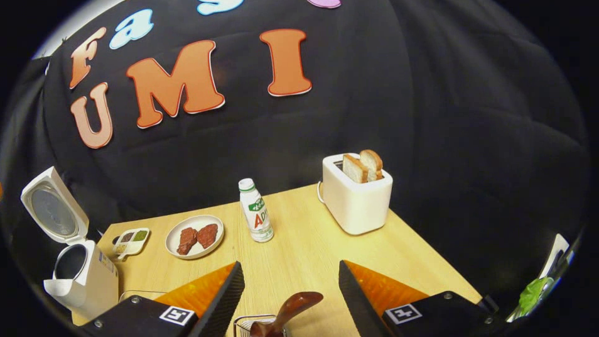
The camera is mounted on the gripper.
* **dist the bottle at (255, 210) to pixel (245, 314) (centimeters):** 28.0
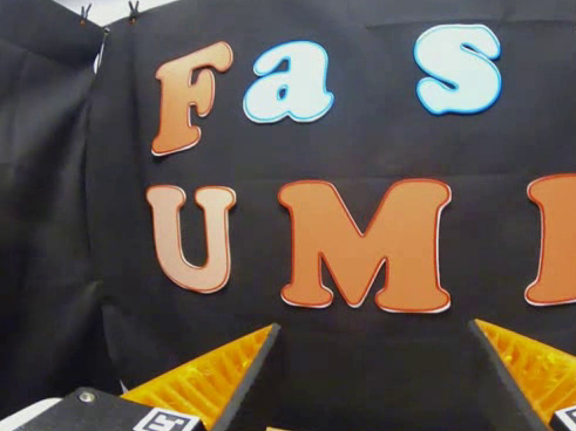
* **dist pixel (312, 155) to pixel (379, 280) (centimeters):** 34.9
